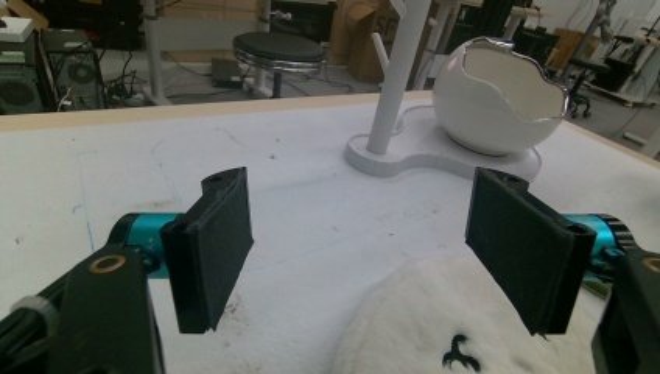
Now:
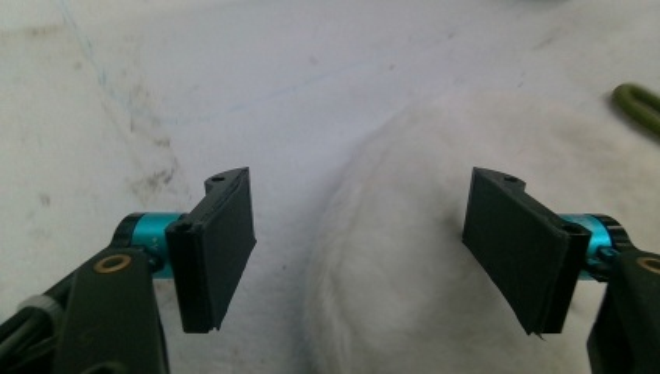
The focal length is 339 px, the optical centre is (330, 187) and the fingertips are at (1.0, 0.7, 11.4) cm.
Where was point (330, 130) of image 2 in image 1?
[346, 280]
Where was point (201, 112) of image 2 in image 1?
[257, 263]
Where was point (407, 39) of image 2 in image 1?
[402, 214]
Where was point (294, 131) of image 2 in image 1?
[321, 280]
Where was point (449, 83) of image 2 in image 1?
[433, 247]
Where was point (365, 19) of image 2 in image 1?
[371, 198]
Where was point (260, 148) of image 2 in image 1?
[297, 291]
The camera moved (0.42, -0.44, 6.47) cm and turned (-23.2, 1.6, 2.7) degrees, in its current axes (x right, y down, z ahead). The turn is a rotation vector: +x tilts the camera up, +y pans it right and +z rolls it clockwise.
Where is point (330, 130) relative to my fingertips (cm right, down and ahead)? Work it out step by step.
Match in image 1: (346, 280)
Lens distortion: small
Corrected for the turn = (346, 280) rotated by (23.2, -1.6, -2.7) degrees = (337, 140)
Parallax in y = 140 − 130 = 10 px
Pixels from centre = 140 − 187 = -47 px
Depth = (focal length × move down − pixels from centre × move ahead) / parallax = (339 × (-0.44) − (-47) × 6.47) / 10 = (-149.16 − (-304.09)) / 10 = 154.93 / 10 = 15.5 cm
Right of the camera = (x − centre x) × depth / focal length = (330 − 330) × 15.5 / 339 = 0.0 cm
Down from the camera = (y − centre y) × depth / focal length = (130 − 187) × 15.5 / 339 = -2.6 cm
Offset = (right, down, depth) − fingertips = (0.0, -2.6, 15.5) − (1.0, 0.7, 11.4) = (-1.0, -3.3, 4.1) cm
Would the fingertips close on that exact spot? no
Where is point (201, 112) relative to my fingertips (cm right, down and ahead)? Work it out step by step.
Match in image 1: (257, 263)
Lens distortion: small
Corrected for the turn = (257, 263) rotated by (23.2, -1.6, -2.7) degrees = (248, 127)
Parallax in x = 248 − 201 = 47 px
Pixels from centre = 248 − 330 = -82 px
Depth = (focal length × move right − pixels from centre × move ahead) / parallax = (339 × 0.42 − (-82) × 6.47) / 47 = (142.38 − (-530.54)) / 47 = 672.92 / 47 = 14.3 cm
Right of the camera = (x − centre x) × depth / focal length = (201 − 330) × 14.3 / 339 = -5.4 cm
Down from the camera = (y − centre y) × depth / focal length = (112 − 187) × 14.3 / 339 = -3.2 cm
Offset = (right, down, depth) − fingertips = (-5.4, -3.2, 14.3) − (1.0, 0.7, 11.4) = (-6.4, -3.9, 2.9) cm
Would the fingertips close on that exact spot? no
